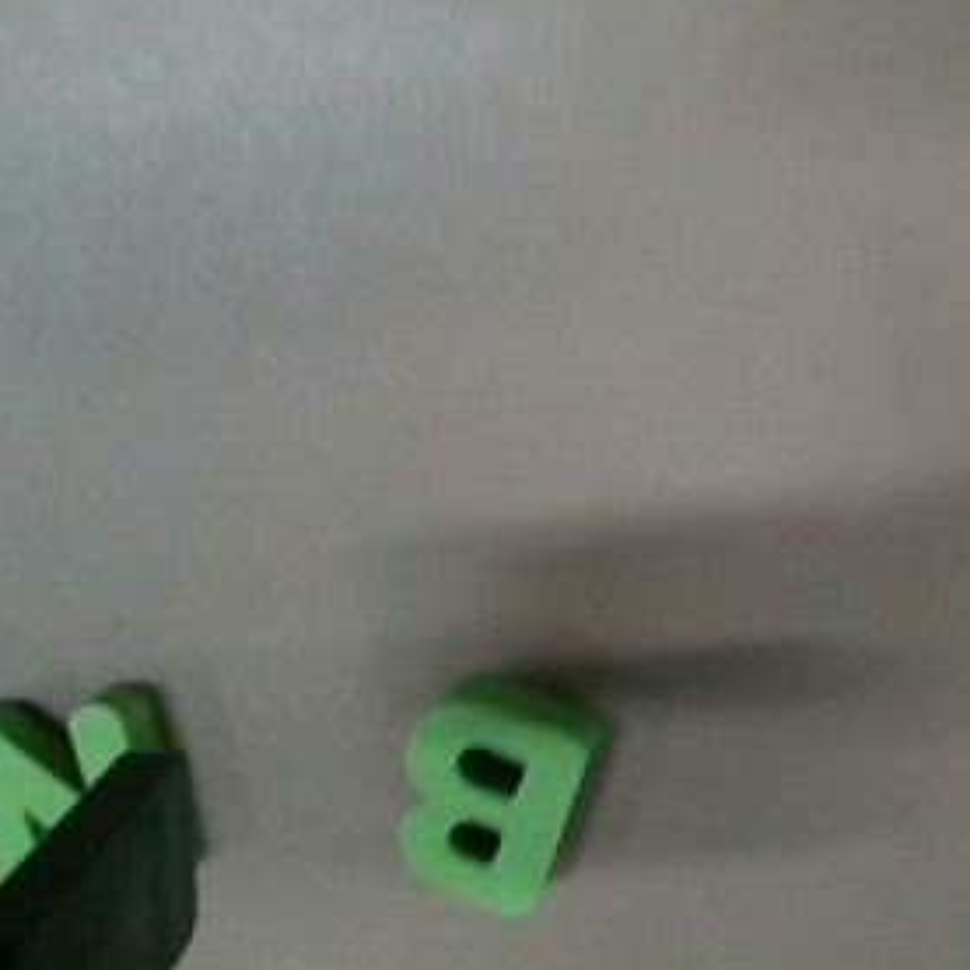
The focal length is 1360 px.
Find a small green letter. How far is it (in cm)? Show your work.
Location: (502, 754)
Edges: (449, 890), (525, 683)
Size in the image = √((525 - 449)² + (890 - 683)²) = 221 px
True size ≈ 3.3 cm
Distance = focal length · true size / size in the image = 1360 · 3.3 / 221 = 20.3 cm
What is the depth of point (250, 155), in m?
0.186
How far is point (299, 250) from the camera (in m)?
0.188
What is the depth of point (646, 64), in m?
0.177
